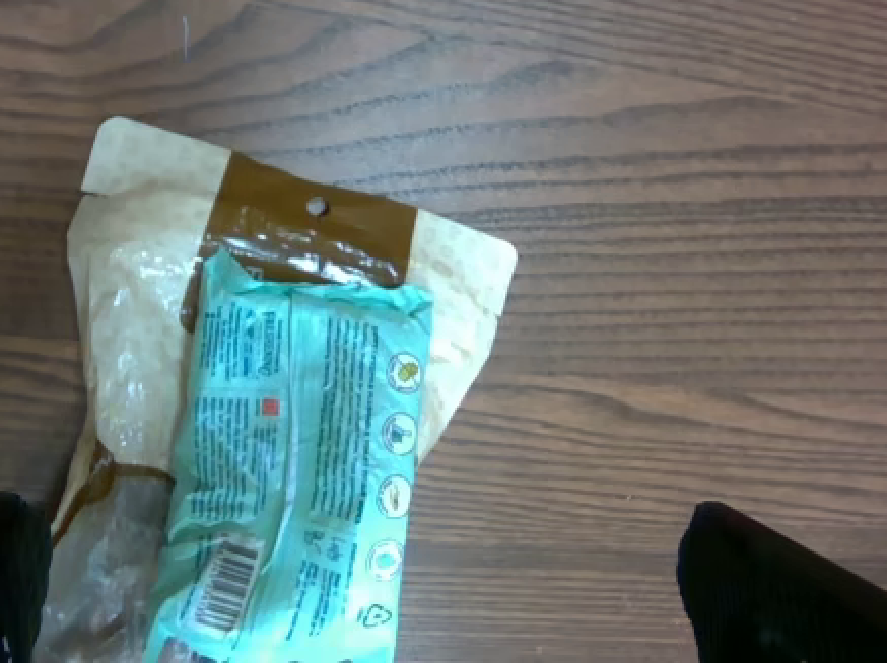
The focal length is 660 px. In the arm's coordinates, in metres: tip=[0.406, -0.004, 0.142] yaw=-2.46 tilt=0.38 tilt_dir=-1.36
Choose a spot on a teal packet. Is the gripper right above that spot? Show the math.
Teal packet: at (279, 582)
Going straight down, the gripper lands at: (289, 368)
Error right in the image ≈ -0.004 m
Error up in the image ≈ -0.064 m
Image right, in the arm's axes = (cos(yaw), sin(yaw)) = (cos(-2.46), sin(-2.46)) = (-0.777, -0.630)
Image up, in the arm's axes = (-sin(yaw), cos(yaw)) = (0.630, -0.777)
Move = error right · image right + error up · image up = -0.004 · (-0.777, -0.630) + (-0.064) · (0.630, -0.777) = (-0.037, 0.052) m
New position = tip + move = (0.406, -0.004) + (-0.037, 0.052) = (0.369, 0.048) m
Distance to move = √((-0.037)² + 0.052²) = 0.064 m
Lined up (within 0.02 m)? 0.064 ≥ 0.02, so no
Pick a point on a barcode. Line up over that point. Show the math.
Barcode: at (234, 564)
Going straight down, the gripper lands at: (289, 368)
Error right in the image ≈ -0.017 m
Error up in the image ≈ -0.059 m
Image right, in the arm's axes = (cos(yaw), sin(yaw)) = (cos(-2.46), sin(-2.46)) = (-0.777, -0.630)
Image up, in the arm's axes = (-sin(yaw), cos(yaw)) = (0.630, -0.777)
Move = error right · image right + error up · image up = -0.017 · (-0.777, -0.630) + (-0.059) · (0.630, -0.777) = (-0.024, 0.057) m
New position = tip + move = (0.406, -0.004) + (-0.024, 0.057) = (0.382, 0.053) m
Distance to move = √((-0.024)² + 0.057²) = 0.062 m
Lined up already (within 0.02 m)? 0.062 ≥ 0.02, so no
